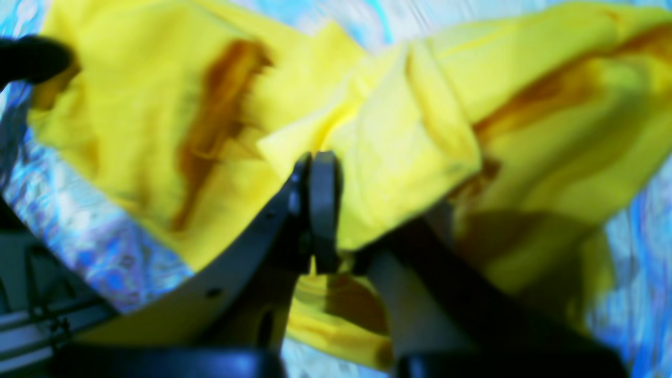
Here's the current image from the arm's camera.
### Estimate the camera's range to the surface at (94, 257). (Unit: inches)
10.8 in

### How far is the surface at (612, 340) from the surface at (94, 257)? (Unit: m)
0.410 m

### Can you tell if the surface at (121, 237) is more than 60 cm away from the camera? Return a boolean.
false

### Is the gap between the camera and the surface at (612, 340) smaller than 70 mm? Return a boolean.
false

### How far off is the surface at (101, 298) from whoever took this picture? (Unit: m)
0.270 m

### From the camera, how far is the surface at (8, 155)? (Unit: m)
0.313 m

